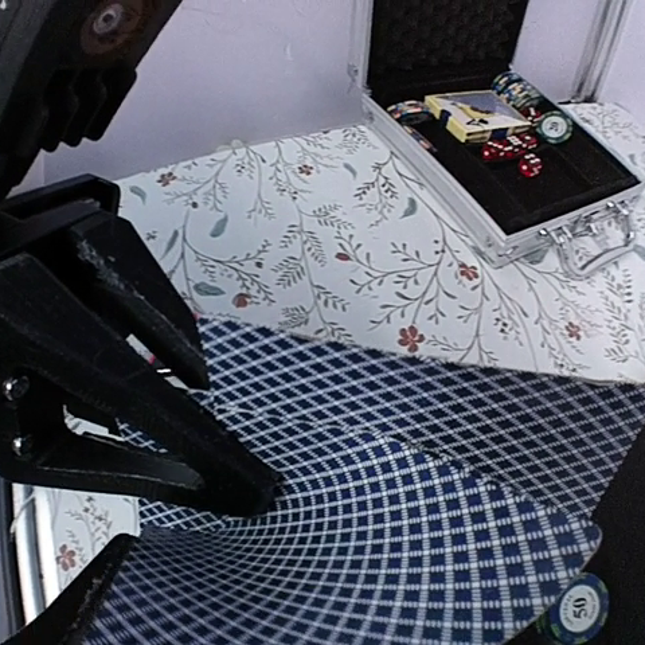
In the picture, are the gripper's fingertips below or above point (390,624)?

In the picture, the gripper's fingertips are above point (390,624).

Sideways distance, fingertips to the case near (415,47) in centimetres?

15.1 cm right, more or less.

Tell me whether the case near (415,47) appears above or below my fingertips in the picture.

In the picture, the case near (415,47) is above the fingertips.

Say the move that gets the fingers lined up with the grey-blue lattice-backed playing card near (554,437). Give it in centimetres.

Correction is 5.0 cm right and 4.0 cm up.

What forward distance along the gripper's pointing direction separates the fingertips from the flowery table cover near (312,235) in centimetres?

Something like 27.1 cm.

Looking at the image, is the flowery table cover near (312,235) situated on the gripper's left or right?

Looks like right.

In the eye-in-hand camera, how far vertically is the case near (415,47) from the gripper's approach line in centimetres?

About 16.6 cm up.

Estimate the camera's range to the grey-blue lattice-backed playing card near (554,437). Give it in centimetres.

Close to 6.7 cm.

